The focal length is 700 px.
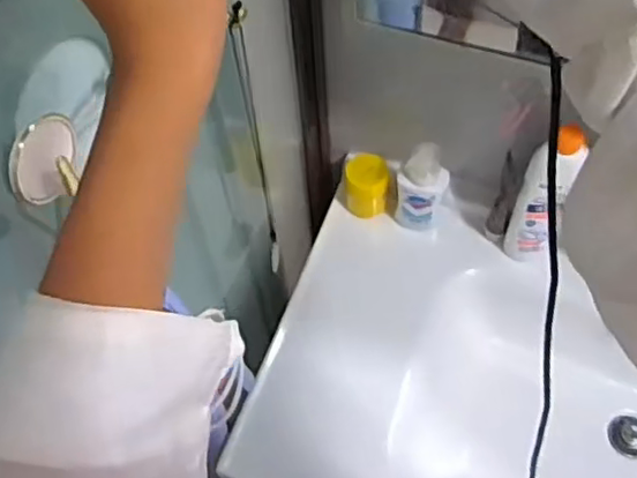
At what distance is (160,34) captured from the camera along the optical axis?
0.798 ft

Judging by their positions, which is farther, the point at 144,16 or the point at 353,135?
the point at 353,135

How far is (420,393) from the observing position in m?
0.913

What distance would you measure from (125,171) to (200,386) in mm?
99

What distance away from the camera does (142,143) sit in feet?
0.843

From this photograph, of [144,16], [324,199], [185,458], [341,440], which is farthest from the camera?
[324,199]

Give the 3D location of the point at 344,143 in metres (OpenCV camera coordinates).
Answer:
(0.041, -0.149, 1.100)

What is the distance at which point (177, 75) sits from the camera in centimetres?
25.1

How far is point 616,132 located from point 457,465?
0.674 m

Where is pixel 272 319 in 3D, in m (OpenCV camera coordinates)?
(-0.065, 0.115, 1.006)

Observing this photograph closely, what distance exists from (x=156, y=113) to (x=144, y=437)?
12.6 cm

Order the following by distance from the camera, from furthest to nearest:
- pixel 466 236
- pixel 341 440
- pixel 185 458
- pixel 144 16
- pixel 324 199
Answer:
pixel 324 199 → pixel 466 236 → pixel 341 440 → pixel 185 458 → pixel 144 16

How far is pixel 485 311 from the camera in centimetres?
91.6

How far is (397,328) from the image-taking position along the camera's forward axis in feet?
3.064

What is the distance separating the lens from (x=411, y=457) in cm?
88.3

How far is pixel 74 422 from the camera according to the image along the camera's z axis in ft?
0.856

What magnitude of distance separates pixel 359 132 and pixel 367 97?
6.0 cm

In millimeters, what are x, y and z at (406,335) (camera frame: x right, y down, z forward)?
(117, 128, 931)

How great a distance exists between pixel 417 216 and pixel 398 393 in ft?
0.785

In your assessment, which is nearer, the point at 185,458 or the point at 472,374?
the point at 185,458

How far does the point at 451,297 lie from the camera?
0.932 meters

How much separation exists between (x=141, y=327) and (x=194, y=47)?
10.7 centimetres

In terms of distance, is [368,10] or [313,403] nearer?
[313,403]
